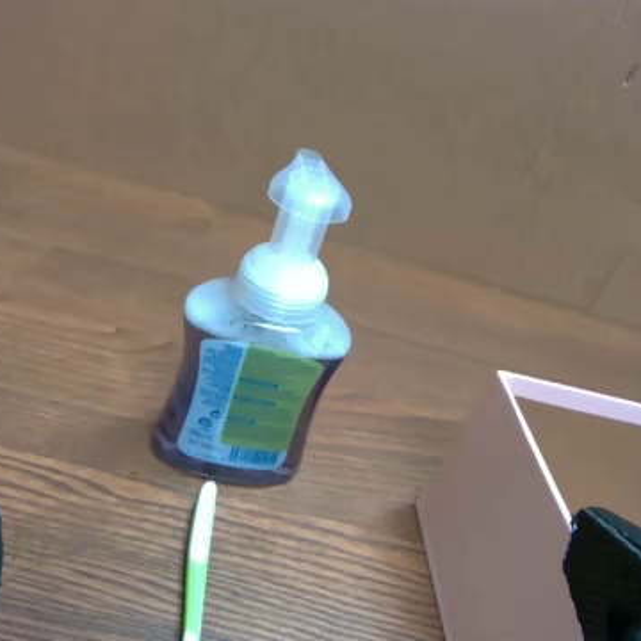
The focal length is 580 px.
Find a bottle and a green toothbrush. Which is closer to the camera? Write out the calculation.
Bottle: at (264, 330), depth ~ 25.6 cm
Green toothbrush: at (205, 504), depth ~ 28.4 cm
Comparison: 25.6 < 28.4
Closer to the camera: bottle
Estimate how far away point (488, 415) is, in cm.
27.7
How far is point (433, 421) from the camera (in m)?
0.408
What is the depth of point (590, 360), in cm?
55.8
